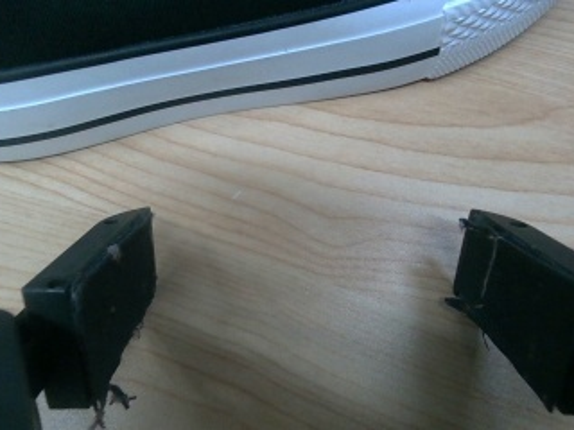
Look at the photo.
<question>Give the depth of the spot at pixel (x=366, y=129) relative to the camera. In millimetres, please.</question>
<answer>128</answer>
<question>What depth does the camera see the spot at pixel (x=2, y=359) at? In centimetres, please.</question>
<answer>4.8</answer>
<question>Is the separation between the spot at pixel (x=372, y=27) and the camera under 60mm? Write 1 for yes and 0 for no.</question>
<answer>0</answer>
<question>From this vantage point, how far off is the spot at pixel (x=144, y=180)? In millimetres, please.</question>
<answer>116</answer>
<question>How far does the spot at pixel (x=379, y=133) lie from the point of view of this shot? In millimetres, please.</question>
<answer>127</answer>
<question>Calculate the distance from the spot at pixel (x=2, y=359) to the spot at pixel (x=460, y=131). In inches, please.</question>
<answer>5.2</answer>
